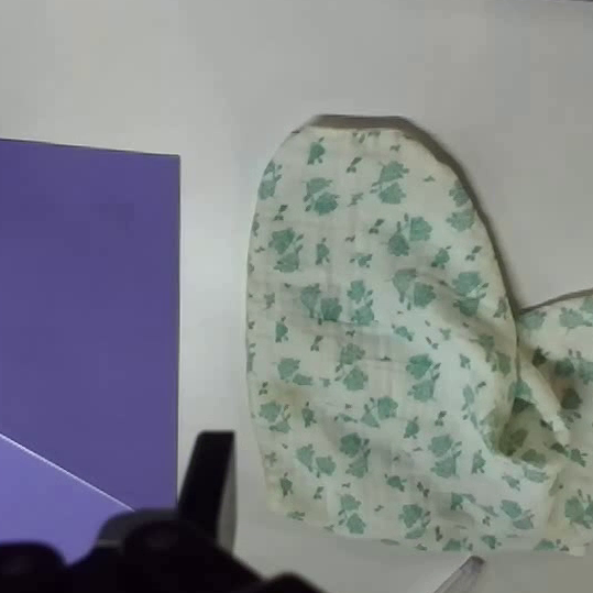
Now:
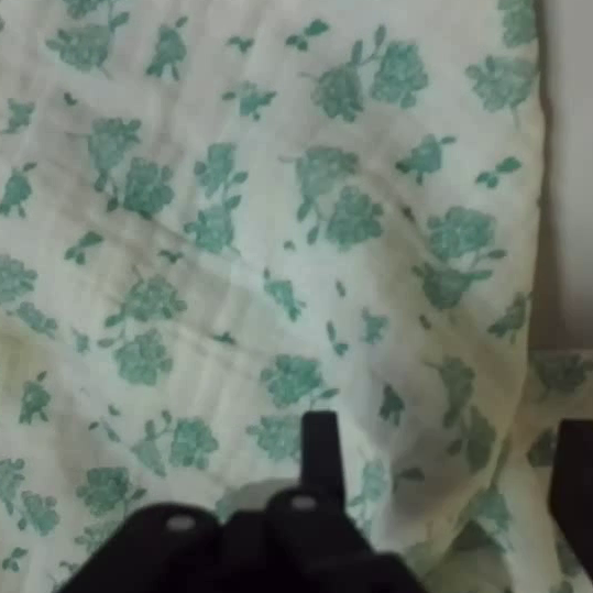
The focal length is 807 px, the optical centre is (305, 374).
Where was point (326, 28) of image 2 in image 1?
[383, 221]
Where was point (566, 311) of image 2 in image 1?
[523, 293]
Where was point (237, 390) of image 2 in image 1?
[397, 378]
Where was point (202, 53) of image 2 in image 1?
[336, 248]
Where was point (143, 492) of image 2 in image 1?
[368, 440]
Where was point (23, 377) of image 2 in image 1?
[300, 407]
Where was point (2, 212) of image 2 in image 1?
[278, 341]
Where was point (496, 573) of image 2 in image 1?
[534, 414]
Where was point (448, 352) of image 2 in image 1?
[479, 333]
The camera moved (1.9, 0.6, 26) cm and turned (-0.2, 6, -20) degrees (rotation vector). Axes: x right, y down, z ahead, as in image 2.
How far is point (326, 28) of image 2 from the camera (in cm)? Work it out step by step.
Match in image 1: (383, 221)
Lens distortion: small
With the camera's turn undone = (383, 221) rotated by (0.2, -6, 20) degrees = (348, 240)
Disparity in y = 240 - 28 = 212 px
Pixels from centre = 240 - 374 = -134 px
Depth = (focal length * move down - pixels from centre * move ahead) / disparity = (807 * 0.6 - (-134) * 26) / 212 = (484.2 - (-3484)) / 212 = 3968.2 / 212 = 18.7 cm
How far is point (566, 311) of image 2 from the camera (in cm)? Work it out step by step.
Match in image 1: (523, 293)
Lens distortion: small
With the camera's turn undone = (523, 293) rotated by (0.2, -6, 20) degrees = (451, 355)
Disparity in x = 451 - 566 = -115 px
Pixels from centre = 451 - 305 = 146 px
Depth = (focal length * move right - pixels from centre * move ahead) / disparity = (807 * 1.9 - 146 * 26) / (-115) = (1533.3 - 3796) / (-115) = -2262.7 / (-115) = 19.7 cm
